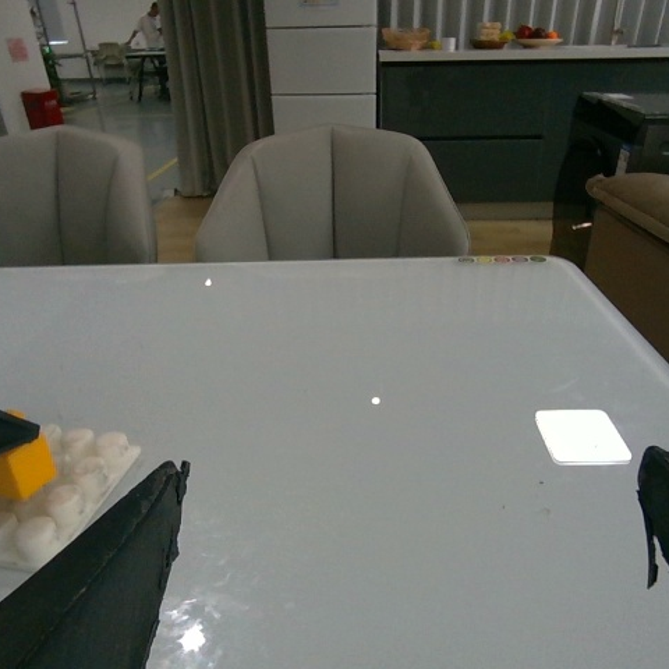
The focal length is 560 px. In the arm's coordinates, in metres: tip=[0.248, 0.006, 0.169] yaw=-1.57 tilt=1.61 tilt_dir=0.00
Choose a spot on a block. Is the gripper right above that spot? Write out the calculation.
Block: at (11, 467)
Where the gripper would land: below the image
Error right in the image ≈ -0.242 m
Error up in the image ≈ 0.216 m
Image right, in the arm's axes = (cos(yaw), sin(yaw)) = (cos(-1.57), sin(-1.57)) = (0.001, -1.000)
Image up, in the arm's axes = (-sin(yaw), cos(yaw)) = (1.000, 0.001)
Move = error right × image right + error up × image up = -0.242 × (0.001, -1.000) + 0.216 × (1.000, 0.001) = (0.216, 0.242) m
Goal = tip + move = (0.248, 0.006) + (0.216, 0.242) = (0.464, 0.248) m
Distance to move = √(0.216² + 0.242²) = 0.324 m
Lined up (within 0.02 m)? 0.324 ≥ 0.02, so no
